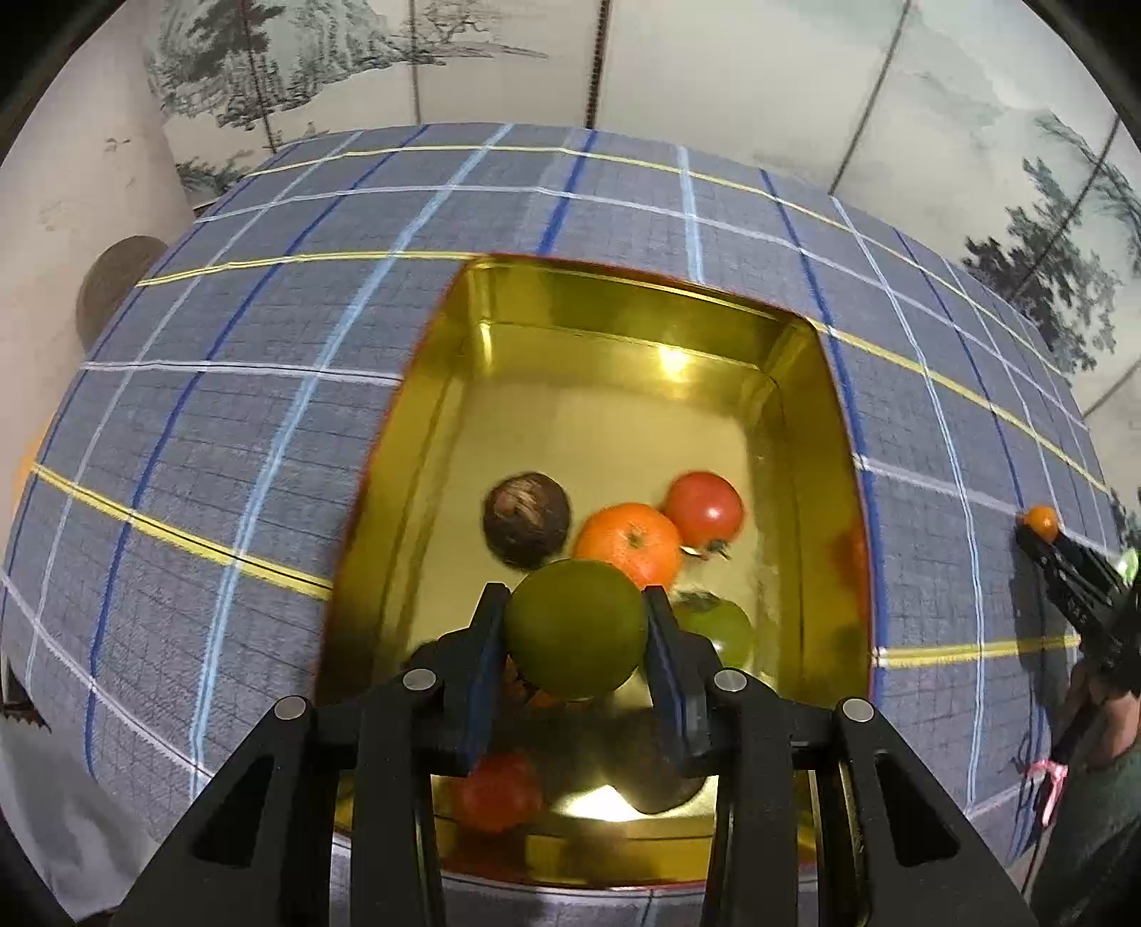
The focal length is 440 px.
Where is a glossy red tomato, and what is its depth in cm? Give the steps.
Location: (704, 508)
Edges: (682, 474), (725, 544)
Size in pixels = √((725 - 682)² + (544 - 474)²) = 82 px
True size ≈ 3.2 cm
Distance from the camera = focal length × true size / size in pixels = 440 × 3.2 / 82 = 17.2 cm
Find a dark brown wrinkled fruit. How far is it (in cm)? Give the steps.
Location: (526, 519)
Edges: (484, 536), (570, 507)
Size in pixels = √((570 - 484)² + (536 - 507)²) = 91 px
True size ≈ 3.4 cm
Distance from the camera = focal length × true size / size in pixels = 440 × 3.4 / 91 = 16.4 cm
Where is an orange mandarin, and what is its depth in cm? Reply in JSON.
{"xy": [630, 543], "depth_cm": 14.5}
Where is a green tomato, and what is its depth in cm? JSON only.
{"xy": [721, 628], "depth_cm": 13.4}
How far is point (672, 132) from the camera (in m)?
0.606
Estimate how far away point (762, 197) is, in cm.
35.2
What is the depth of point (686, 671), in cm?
7.8
